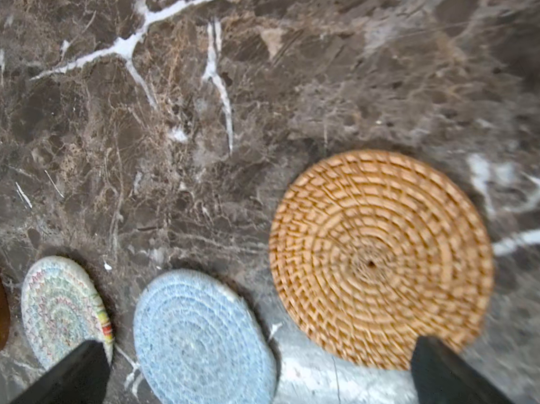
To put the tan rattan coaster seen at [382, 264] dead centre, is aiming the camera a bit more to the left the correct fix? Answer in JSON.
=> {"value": "no"}
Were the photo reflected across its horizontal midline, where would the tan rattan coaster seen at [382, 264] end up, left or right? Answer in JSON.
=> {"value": "right"}
